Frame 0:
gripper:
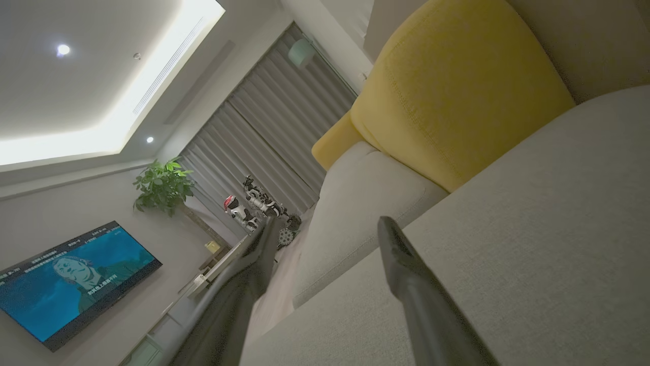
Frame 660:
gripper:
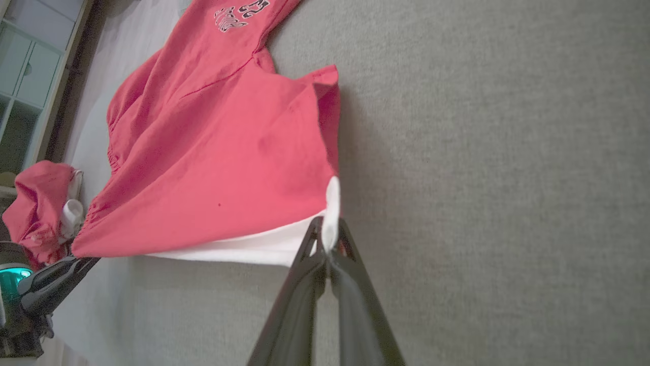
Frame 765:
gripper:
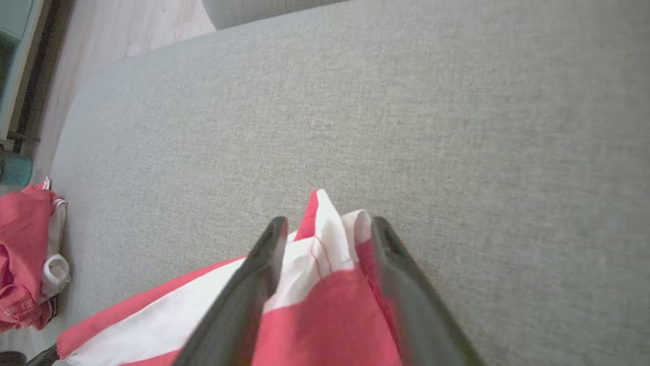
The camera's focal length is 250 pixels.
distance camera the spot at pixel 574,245 0.11 m
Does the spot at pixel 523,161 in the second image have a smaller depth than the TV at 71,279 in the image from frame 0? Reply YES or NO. YES
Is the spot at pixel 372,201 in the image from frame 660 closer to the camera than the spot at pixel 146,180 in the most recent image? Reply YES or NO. YES
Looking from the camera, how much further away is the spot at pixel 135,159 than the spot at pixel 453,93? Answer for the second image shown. 0.13 m
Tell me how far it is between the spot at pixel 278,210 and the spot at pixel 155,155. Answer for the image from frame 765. 0.16 m
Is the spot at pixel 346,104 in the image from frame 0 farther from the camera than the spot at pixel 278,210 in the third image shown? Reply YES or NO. YES
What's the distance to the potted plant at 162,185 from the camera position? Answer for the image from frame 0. 3.23 m
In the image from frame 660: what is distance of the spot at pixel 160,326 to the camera 0.22 m
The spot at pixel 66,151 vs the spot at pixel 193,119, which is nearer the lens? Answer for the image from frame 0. the spot at pixel 66,151
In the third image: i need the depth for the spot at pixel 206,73 0.23 m
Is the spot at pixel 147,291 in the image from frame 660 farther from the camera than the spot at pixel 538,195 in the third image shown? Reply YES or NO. YES
